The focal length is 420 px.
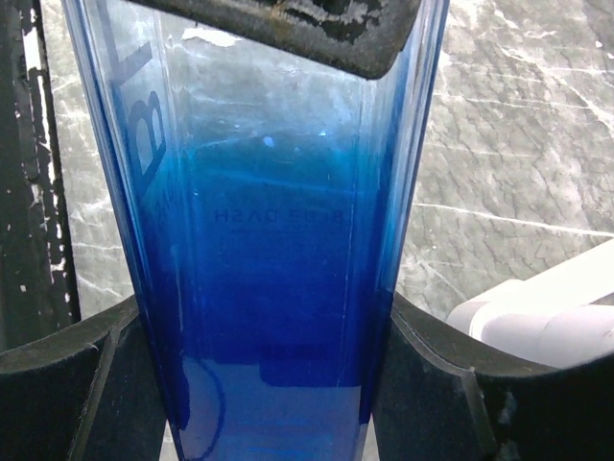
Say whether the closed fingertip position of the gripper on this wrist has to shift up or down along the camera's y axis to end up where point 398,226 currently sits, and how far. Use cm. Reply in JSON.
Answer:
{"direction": "up", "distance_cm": 1.9}

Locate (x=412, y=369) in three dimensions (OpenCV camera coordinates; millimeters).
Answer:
(20, 26, 80)

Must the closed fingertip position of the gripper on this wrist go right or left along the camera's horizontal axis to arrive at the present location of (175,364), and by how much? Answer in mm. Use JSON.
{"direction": "left", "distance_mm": 20}

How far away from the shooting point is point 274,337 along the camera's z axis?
95mm

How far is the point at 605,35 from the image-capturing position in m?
0.277

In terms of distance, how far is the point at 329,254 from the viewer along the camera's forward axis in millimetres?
86

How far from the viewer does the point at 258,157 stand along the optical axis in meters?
0.076

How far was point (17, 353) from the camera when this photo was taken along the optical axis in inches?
2.88

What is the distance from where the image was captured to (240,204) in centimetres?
8.0

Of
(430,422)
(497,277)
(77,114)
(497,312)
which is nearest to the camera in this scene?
(430,422)

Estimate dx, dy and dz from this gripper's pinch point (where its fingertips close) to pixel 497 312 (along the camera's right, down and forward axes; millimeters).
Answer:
(102, 21, 50)

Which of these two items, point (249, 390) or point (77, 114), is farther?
point (77, 114)

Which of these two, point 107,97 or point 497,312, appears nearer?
point 107,97

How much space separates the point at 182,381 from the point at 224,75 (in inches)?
2.90

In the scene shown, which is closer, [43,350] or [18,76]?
[43,350]

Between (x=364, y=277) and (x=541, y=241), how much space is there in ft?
0.687

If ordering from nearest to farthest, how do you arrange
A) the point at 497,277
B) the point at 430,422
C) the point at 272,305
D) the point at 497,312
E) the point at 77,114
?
the point at 430,422, the point at 272,305, the point at 497,312, the point at 497,277, the point at 77,114

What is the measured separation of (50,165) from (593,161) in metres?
0.347

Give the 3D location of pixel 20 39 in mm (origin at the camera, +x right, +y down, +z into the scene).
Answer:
(-202, -134, 281)

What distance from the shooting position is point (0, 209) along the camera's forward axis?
261mm

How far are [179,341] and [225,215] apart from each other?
0.115ft

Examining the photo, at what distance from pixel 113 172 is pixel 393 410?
0.258 feet

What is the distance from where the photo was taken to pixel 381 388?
106 millimetres

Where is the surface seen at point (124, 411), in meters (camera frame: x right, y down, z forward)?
(-0.040, 0.040, 0.089)

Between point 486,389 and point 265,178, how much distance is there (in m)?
0.049

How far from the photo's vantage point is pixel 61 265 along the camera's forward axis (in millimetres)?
256

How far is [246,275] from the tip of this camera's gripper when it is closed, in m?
0.062
